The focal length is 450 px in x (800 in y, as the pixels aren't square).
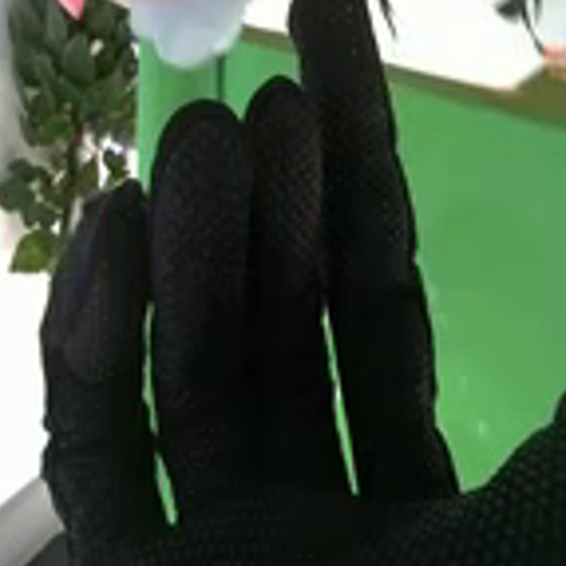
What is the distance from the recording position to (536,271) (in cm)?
107.4

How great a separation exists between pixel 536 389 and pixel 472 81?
966 mm

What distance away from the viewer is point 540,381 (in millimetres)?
1092

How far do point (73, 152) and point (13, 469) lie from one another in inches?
55.39

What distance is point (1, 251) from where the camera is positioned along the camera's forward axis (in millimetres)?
2859

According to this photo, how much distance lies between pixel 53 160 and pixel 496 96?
118.42 inches

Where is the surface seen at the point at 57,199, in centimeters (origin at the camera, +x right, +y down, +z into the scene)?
(-142.1, -29.5, 283.7)

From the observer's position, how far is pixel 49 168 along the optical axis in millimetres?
2843

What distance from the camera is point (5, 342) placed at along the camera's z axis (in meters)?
2.993

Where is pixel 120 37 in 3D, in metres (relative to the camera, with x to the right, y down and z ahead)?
(-1.006, -0.858, 2.784)

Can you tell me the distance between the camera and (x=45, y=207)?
2.811 m

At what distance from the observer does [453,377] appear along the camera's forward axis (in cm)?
114.1

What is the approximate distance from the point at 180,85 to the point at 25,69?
6.296ft

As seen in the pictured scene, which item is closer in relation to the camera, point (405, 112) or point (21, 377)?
point (405, 112)

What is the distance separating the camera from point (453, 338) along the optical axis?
44.63 inches

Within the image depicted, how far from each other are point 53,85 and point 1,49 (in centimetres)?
31.6

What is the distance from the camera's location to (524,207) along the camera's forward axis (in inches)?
42.09

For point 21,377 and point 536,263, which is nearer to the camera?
point 536,263

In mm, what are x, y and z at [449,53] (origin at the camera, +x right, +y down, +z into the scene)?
(100, -78, 266)

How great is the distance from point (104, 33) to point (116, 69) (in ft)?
0.445
